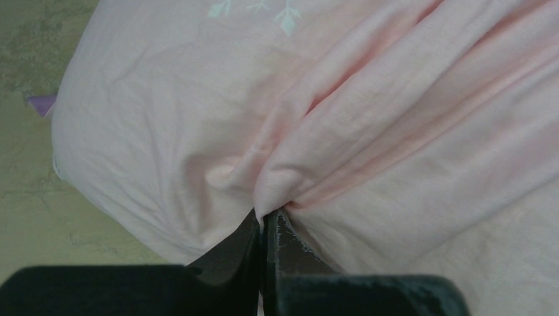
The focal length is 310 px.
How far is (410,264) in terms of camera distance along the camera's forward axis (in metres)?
0.119

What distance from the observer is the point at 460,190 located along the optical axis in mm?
108

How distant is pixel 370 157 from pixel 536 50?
6.8cm

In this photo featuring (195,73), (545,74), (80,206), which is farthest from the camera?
(80,206)

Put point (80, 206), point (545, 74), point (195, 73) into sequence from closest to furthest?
point (545, 74), point (195, 73), point (80, 206)

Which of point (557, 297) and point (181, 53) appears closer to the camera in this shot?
point (557, 297)

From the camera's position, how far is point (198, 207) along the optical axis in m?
0.144

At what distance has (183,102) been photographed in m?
0.146

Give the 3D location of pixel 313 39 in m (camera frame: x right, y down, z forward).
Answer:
(0.014, -0.048, 0.124)

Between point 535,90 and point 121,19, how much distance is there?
19.6 centimetres

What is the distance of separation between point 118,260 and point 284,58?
0.952 feet

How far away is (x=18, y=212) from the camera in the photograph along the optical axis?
0.327m

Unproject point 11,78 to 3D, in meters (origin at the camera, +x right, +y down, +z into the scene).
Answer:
(-0.291, -0.087, 0.335)

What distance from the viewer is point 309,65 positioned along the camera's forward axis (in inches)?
4.92

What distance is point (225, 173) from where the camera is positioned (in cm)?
13.9

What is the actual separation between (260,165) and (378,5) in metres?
0.078

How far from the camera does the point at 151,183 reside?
15.6 cm

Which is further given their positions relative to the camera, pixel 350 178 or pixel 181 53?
pixel 181 53

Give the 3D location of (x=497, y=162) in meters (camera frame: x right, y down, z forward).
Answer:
(0.077, 0.002, 0.106)

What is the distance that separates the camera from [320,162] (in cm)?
11.4

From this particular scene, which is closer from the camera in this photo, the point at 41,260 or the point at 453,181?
the point at 453,181

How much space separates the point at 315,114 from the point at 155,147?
0.086m

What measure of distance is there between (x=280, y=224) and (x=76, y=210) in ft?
0.978
